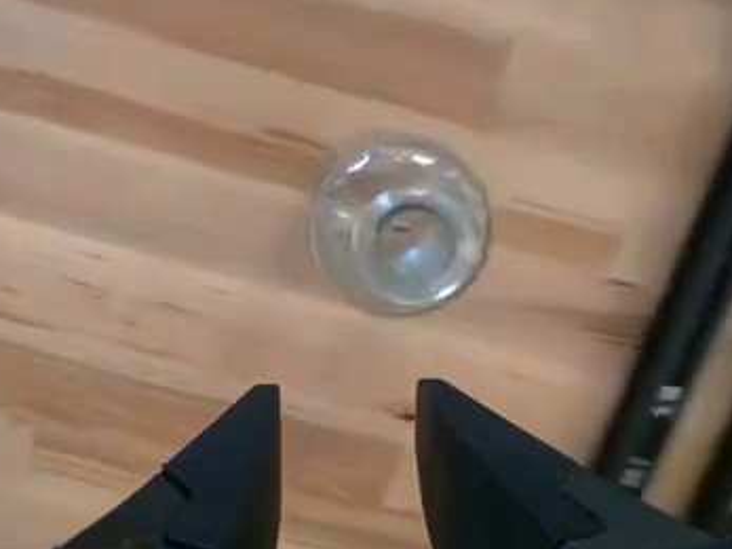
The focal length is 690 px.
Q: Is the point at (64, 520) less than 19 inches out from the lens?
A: yes
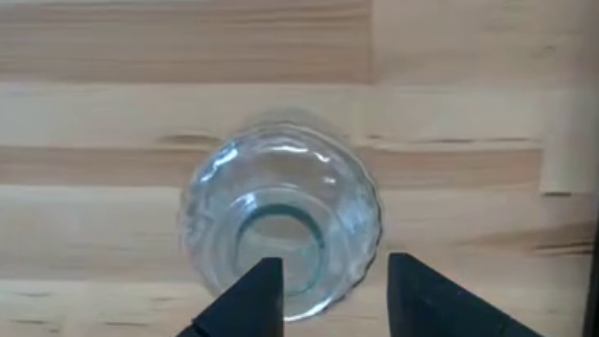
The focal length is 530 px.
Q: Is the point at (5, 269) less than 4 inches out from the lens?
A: no
